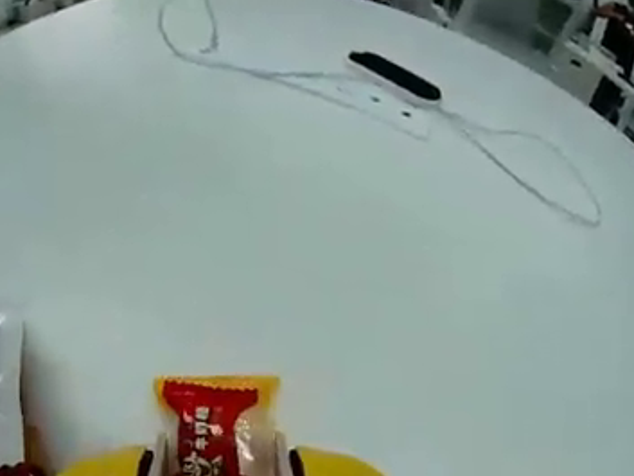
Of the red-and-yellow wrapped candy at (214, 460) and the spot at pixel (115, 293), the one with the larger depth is the spot at pixel (115, 293).
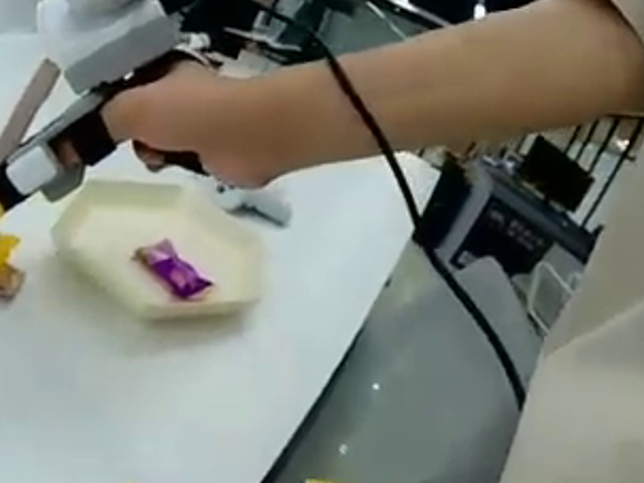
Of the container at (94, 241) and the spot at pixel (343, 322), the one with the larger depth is the spot at pixel (343, 322).
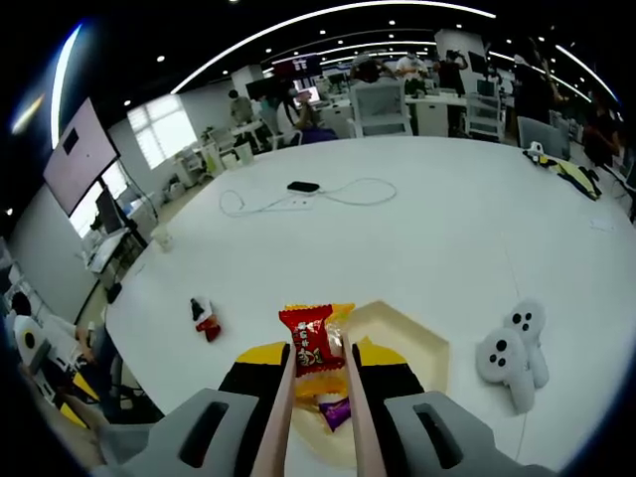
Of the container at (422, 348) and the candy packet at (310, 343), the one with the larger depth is the container.
